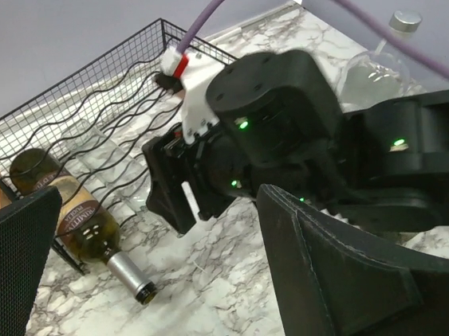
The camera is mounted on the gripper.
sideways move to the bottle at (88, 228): Left 4.1 inches
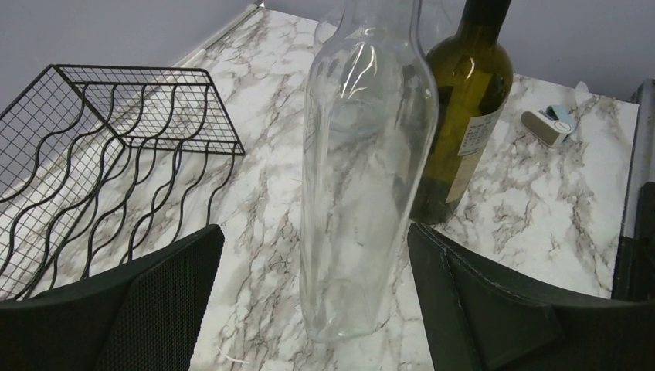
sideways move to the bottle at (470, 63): Right 4.3 inches
